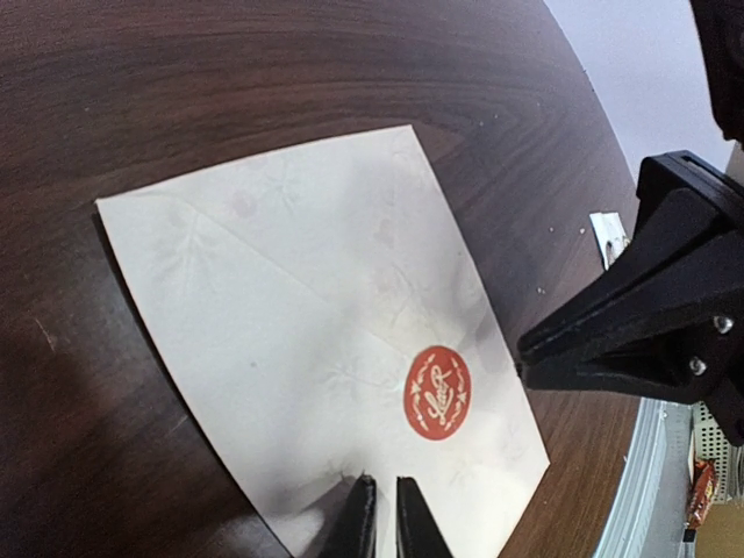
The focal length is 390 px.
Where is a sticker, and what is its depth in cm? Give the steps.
Location: (437, 394)
Edges: (437, 347), (437, 440)
Span in pixels = 440 - 347 = 93 px
Real span ≈ 3.0 cm
Depth = focal length · real span / span in pixels = 390 · 3.0 / 93 = 12.6 cm
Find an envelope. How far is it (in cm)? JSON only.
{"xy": [291, 291], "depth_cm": 9.4}
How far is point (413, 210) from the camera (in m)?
0.131
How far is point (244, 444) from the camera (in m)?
0.079
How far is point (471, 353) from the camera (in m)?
0.137
